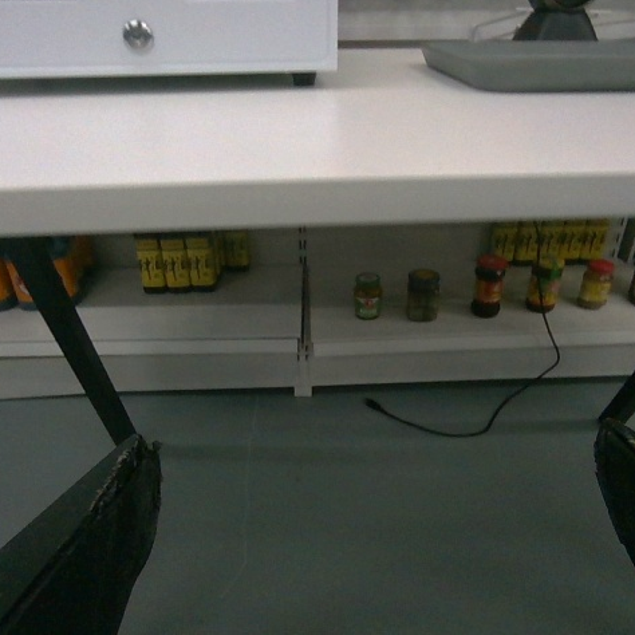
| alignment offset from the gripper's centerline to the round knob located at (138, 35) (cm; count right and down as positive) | -14, -5 |
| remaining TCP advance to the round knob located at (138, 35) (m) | 0.37 |
